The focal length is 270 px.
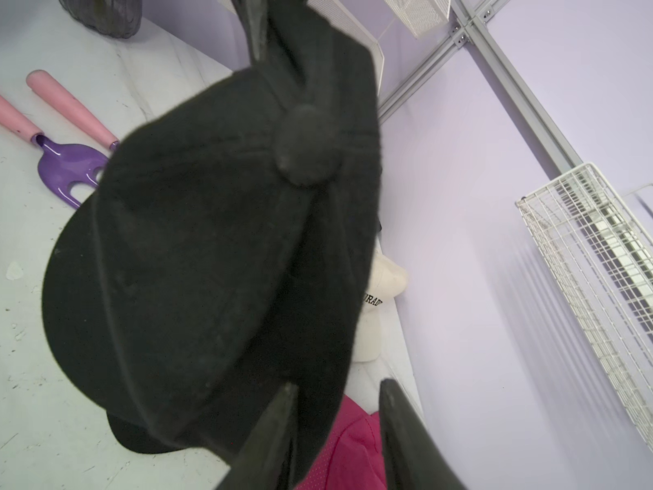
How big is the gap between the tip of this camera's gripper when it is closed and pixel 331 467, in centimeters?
32.1

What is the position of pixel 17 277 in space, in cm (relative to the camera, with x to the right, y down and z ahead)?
(-28.7, 2.8, 26.8)

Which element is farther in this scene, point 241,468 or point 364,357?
point 364,357

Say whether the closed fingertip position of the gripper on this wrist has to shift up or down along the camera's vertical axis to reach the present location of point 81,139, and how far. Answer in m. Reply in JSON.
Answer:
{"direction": "up", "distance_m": 0.172}

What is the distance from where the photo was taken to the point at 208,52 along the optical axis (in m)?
0.601

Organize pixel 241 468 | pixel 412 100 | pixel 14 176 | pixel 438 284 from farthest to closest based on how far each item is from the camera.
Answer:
1. pixel 412 100
2. pixel 438 284
3. pixel 14 176
4. pixel 241 468

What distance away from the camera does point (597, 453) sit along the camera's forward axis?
363 millimetres

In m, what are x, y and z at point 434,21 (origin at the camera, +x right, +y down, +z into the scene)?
(0.194, -0.372, 0.475)

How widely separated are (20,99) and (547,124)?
741 millimetres

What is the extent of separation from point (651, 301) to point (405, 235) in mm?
418

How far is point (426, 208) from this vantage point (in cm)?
64.2

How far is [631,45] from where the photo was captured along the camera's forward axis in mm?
395

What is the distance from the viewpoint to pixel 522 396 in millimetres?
438

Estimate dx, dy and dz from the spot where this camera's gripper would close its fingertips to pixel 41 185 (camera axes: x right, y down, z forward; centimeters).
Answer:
(-31.2, -10.8, 21.2)

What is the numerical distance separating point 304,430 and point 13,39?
0.549 m

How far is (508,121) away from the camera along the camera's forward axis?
1.735 ft

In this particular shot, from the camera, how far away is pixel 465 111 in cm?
60.8

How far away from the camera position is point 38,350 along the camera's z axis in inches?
10.13

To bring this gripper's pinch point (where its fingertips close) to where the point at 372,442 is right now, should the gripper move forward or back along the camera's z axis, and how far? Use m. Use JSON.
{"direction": "forward", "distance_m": 0.306}

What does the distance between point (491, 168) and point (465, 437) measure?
476 millimetres

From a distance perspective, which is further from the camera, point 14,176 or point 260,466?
point 14,176

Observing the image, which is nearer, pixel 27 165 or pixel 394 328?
pixel 27 165

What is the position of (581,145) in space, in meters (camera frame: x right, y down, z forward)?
(0.413, -0.150, 0.423)

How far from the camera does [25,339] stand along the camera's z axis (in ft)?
0.838

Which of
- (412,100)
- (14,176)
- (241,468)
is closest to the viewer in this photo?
(241,468)

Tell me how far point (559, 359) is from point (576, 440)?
0.100 m

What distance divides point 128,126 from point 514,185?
64.6 cm
